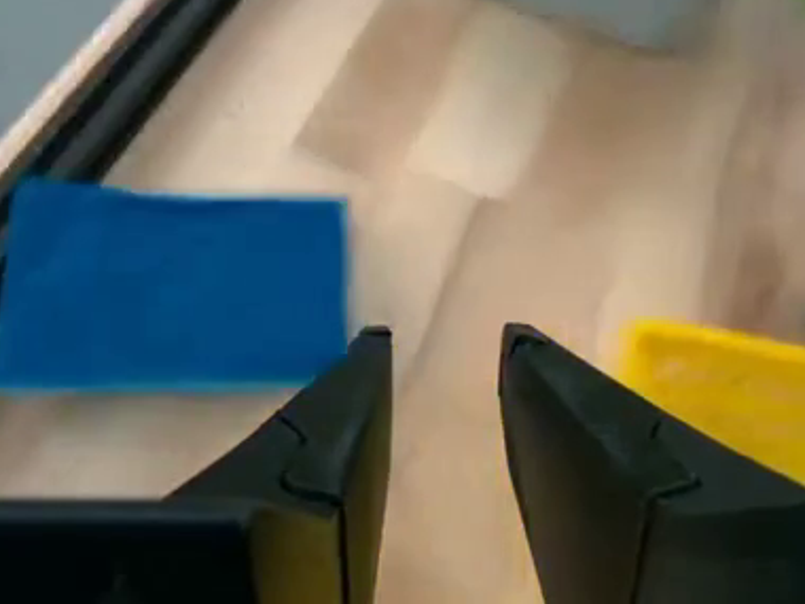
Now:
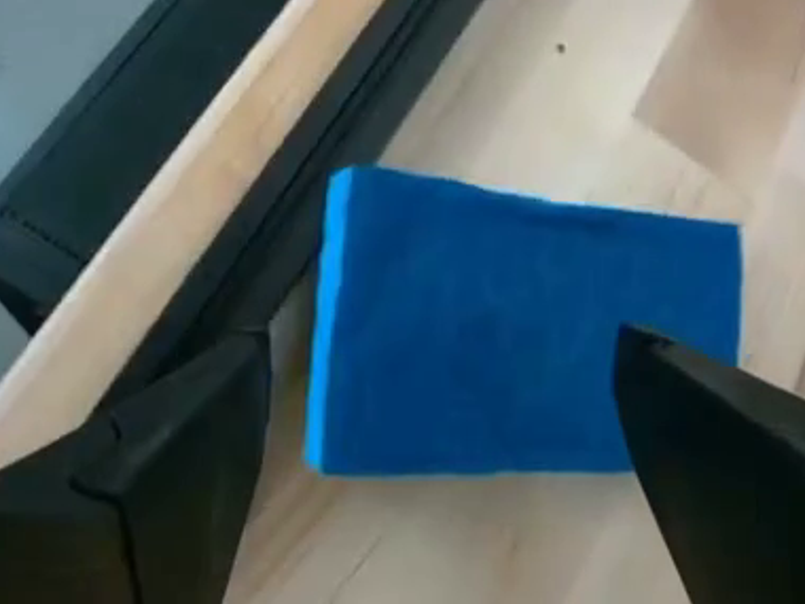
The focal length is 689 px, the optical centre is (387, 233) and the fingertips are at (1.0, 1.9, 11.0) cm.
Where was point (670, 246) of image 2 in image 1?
[281, 216]
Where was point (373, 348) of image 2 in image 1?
[46, 303]
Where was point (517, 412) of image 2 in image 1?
[158, 345]
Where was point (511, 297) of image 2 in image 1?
[155, 266]
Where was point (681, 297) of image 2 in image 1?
[294, 258]
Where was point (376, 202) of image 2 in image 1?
[47, 206]
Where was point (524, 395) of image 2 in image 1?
[164, 333]
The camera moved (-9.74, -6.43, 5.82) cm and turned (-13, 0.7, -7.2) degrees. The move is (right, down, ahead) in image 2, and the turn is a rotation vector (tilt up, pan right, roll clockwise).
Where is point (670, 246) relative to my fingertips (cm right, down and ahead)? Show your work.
Same point in image 1: (281, 216)
Lens distortion: small
With the camera's turn undone = (281, 216) rotated by (13, -0.7, 7.2) degrees = (282, 42)
Parallax in x = 282 - 670 = -388 px
Pixels from centre = 282 - 387 = -105 px
Depth = (focal length · move right - pixels from centre · move ahead) / parallax = (689 · (-9.74) - (-105) · 5.82) / (-388) = (-6710.86 - (-611.1)) / (-388) = -6099.76 / (-388) = 15.7 cm
Right of the camera = (x - centre x) · depth / focal length = (670 - 387) · 15.7 / 689 = 6.4 cm
Down from the camera = (y - centre y) · depth / focal length = (246 - 233) · 15.7 / 689 = 0.3 cm
Offset = (right, down, depth) - fingertips = (6.4, 0.3, 15.7) - (1.0, 1.9, 11.0) = (5.4, -1.6, 4.7) cm
Between the fingers? no
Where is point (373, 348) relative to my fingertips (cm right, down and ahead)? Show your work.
Same point in image 1: (46, 303)
Lens distortion: small
With the camera's turn undone = (46, 303) rotated by (13, -0.7, 7.2) degrees = (36, 102)
Parallax in x = 36 - 373 = -337 px
Pixels from centre = 36 - 387 = -351 px
Depth = (focal length · move right - pixels from centre · move ahead) / parallax = (689 · (-9.74) - (-351) · 5.82) / (-337) = (-6710.86 - (-2042.82)) / (-337) = -4668.04 / (-337) = 13.9 cm
Right of the camera = (x - centre x) · depth / focal length = (373 - 387) · 13.9 / 689 = -0.3 cm
Down from the camera = (y - centre y) · depth / focal length = (348 - 233) · 13.9 / 689 = 2.3 cm
Offset = (right, down, depth) - fingertips = (-0.3, 2.3, 13.9) - (1.0, 1.9, 11.0) = (-1.3, 0.4, 2.9) cm
Between the fingers? no
